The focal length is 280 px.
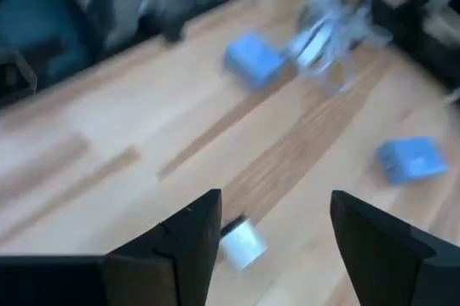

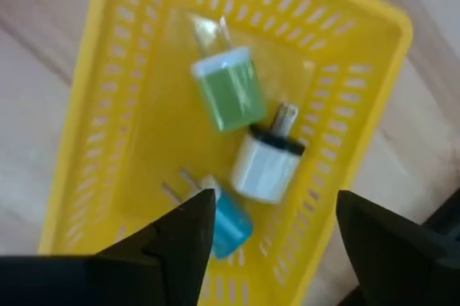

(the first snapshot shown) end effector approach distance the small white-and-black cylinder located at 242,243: 8.1 cm
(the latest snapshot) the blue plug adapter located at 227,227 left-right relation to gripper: left
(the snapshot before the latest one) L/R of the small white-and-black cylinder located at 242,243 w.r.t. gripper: left
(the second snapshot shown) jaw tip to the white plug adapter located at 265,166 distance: 3.2 cm
